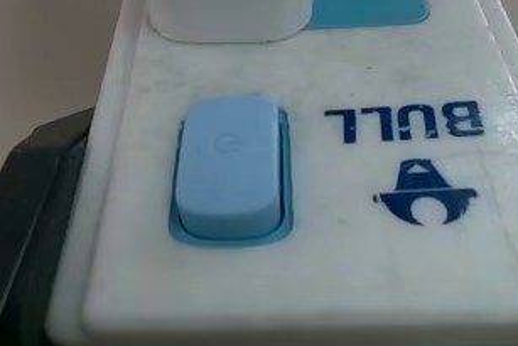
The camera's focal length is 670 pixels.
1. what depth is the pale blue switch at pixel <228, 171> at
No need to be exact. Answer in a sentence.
Its depth is about 7 cm.
